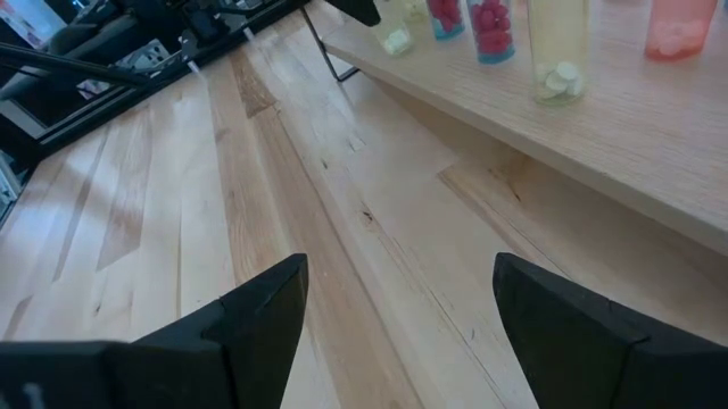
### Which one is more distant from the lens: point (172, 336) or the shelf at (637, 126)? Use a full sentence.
Comparing the shelf at (637, 126) and point (172, 336), the more distant object is the shelf at (637, 126).

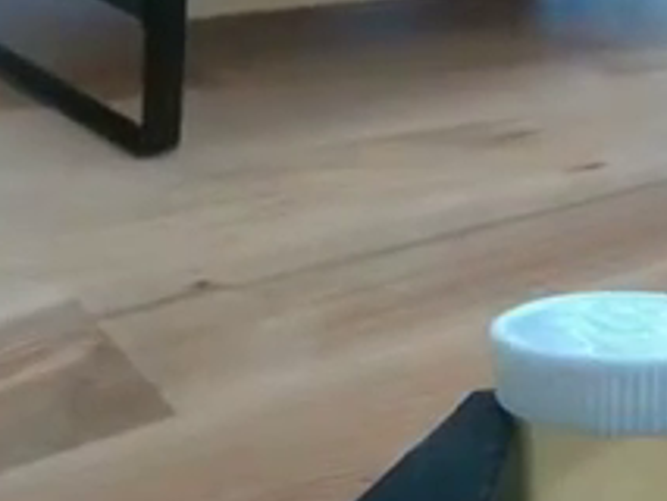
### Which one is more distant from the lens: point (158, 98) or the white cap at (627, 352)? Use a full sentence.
Comparing the white cap at (627, 352) and point (158, 98), the more distant object is point (158, 98).

